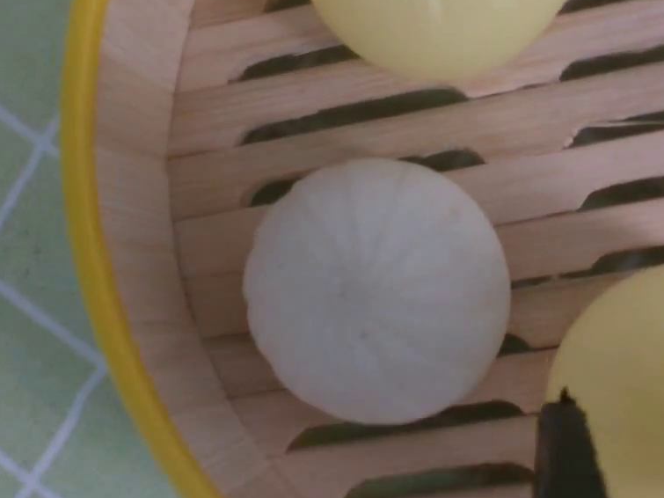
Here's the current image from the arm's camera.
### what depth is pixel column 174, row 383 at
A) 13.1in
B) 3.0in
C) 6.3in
C) 6.3in

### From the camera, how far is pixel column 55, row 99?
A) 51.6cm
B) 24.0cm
B) 24.0cm

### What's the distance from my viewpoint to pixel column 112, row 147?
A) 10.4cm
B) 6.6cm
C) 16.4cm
C) 16.4cm

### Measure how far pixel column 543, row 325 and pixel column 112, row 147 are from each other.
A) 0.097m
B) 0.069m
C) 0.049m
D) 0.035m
A) 0.097m

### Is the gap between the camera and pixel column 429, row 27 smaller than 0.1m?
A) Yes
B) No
B) No

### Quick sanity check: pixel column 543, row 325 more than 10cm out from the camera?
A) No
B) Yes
B) Yes

